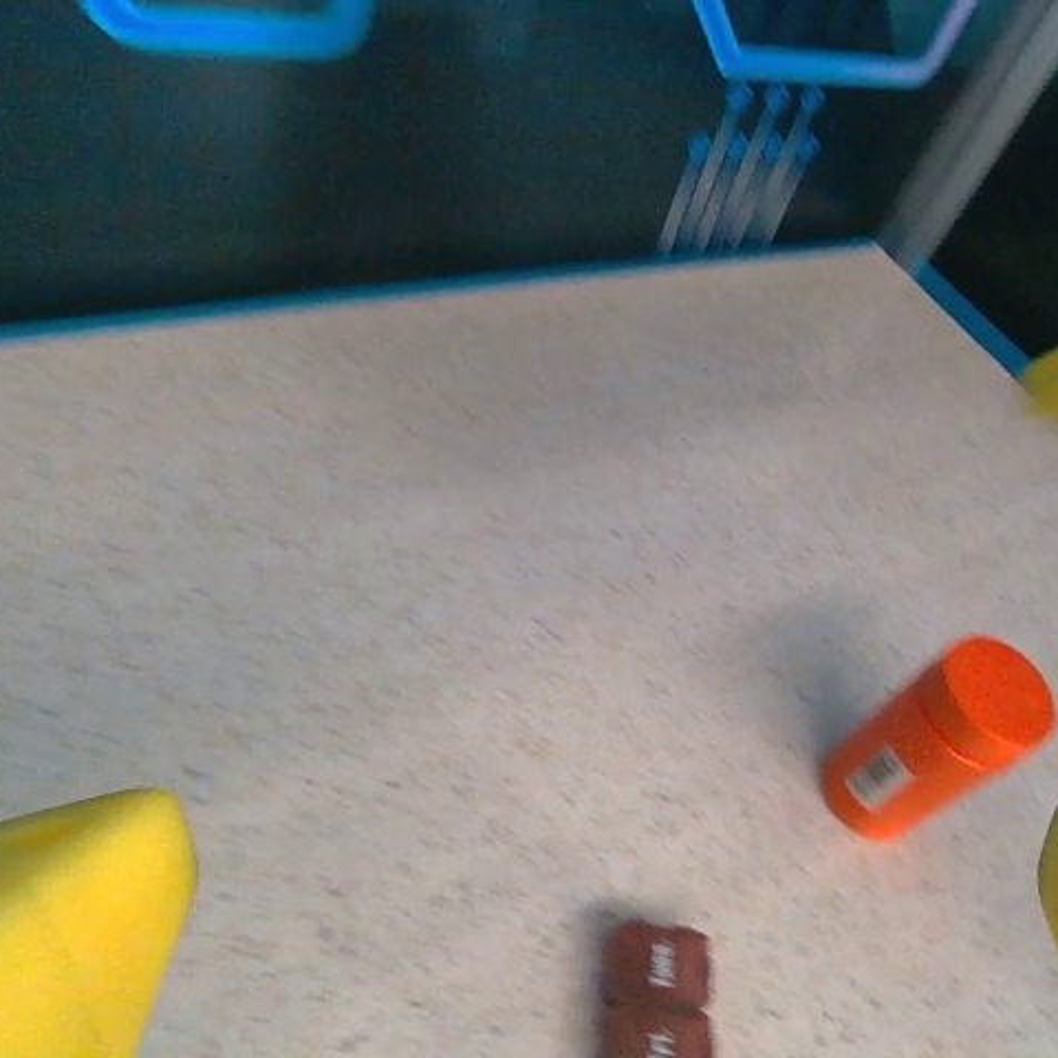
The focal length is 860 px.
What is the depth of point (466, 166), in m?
0.545
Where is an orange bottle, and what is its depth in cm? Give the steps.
Location: (977, 710)
Edges: (899, 695), (973, 788)
Span in pixels = sqrt((973 - 899)^2 + (788 - 695)^2) = 119 px
Physical span: about 4.7 cm
Depth = focal length * physical span / span in pixels = 860 * 4.7 / 119 = 34.0 cm
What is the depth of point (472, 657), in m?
0.411
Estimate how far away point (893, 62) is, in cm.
65.8
